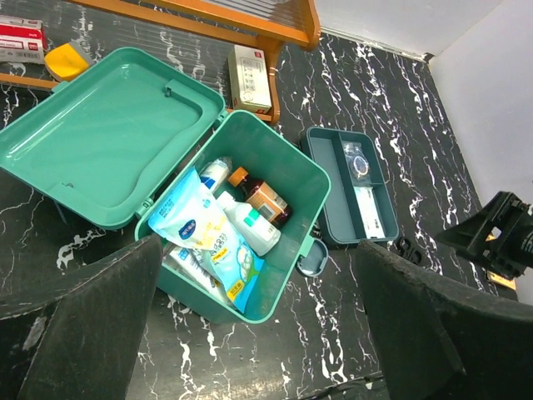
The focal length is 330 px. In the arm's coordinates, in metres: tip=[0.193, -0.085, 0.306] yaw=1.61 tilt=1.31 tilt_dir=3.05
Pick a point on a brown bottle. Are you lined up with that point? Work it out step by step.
Brown bottle: pixel (261, 196)
Spot straight below the gripper: (153, 305)
Offset right in the image ≈ 0.122 m
Offset up in the image ≈ 0.149 m
Image right, in the arm's axes = (cos(yaw), sin(yaw)) = (cos(1.61), sin(1.61)) = (-0.039, 0.999)
Image up, in the arm's axes = (-sin(yaw), cos(yaw)) = (-0.999, -0.039)
Move = offset right × image right + offset up × image up = 0.122 × (-0.039, 0.999) + 0.149 × (-0.999, -0.039) = (-0.154, 0.116) m
Target = tip + move = (0.193, -0.085) + (-0.154, 0.116) = (0.039, 0.031) m
Length of the move = √((-0.154)² + 0.116²) = 0.193 m
Lined up (within 0.02 m)? 0.193 ≥ 0.02, so no
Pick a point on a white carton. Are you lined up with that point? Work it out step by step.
White carton: pixel (248, 77)
Spot straight below the gripper: (153, 305)
Offset right in the image ≈ 0.098 m
Offset up in the image ≈ 0.360 m
Image right, in the arm's axes = (cos(yaw), sin(yaw)) = (cos(1.61), sin(1.61)) = (-0.039, 0.999)
Image up, in the arm's axes = (-sin(yaw), cos(yaw)) = (-0.999, -0.039)
Move = offset right × image right + offset up × image up = 0.098 × (-0.039, 0.999) + 0.360 × (-0.999, -0.039) = (-0.363, 0.084) m
Target = tip + move = (0.193, -0.085) + (-0.363, 0.084) = (-0.170, -0.001) m
Length of the move = √((-0.363)² + 0.084²) = 0.373 m
Lined up (within 0.02 m)? 0.373 ≥ 0.02, so no
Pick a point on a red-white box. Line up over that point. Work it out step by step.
Red-white box: pixel (22, 41)
Spot straight below the gripper: (153, 305)
Offset right in the image ≈ -0.205 m
Offset up in the image ≈ 0.303 m
Image right, in the arm's axes = (cos(yaw), sin(yaw)) = (cos(1.61), sin(1.61)) = (-0.039, 0.999)
Image up, in the arm's axes = (-sin(yaw), cos(yaw)) = (-0.999, -0.039)
Move = offset right × image right + offset up × image up = -0.205 × (-0.039, 0.999) + 0.303 × (-0.999, -0.039) = (-0.295, -0.217) m
Target = tip + move = (0.193, -0.085) + (-0.295, -0.217) = (-0.102, -0.302) m
Length of the move = √((-0.295)² + (-0.217)²) = 0.366 m
Already lined up (within 0.02 m)? 0.366 ≥ 0.02, so no
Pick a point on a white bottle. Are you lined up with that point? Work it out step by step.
White bottle: pixel (260, 233)
Spot straight below the gripper: (153, 305)
Offset right in the image ≈ 0.120 m
Offset up in the image ≈ 0.093 m
Image right, in the arm's axes = (cos(yaw), sin(yaw)) = (cos(1.61), sin(1.61)) = (-0.039, 0.999)
Image up, in the arm's axes = (-sin(yaw), cos(yaw)) = (-0.999, -0.039)
Move = offset right × image right + offset up × image up = 0.120 × (-0.039, 0.999) + 0.093 × (-0.999, -0.039) = (-0.098, 0.116) m
Target = tip + move = (0.193, -0.085) + (-0.098, 0.116) = (0.095, 0.031) m
Length of the move = √((-0.098)² + 0.116²) = 0.152 m
Lined up (within 0.02 m)? 0.152 ≥ 0.02, so no
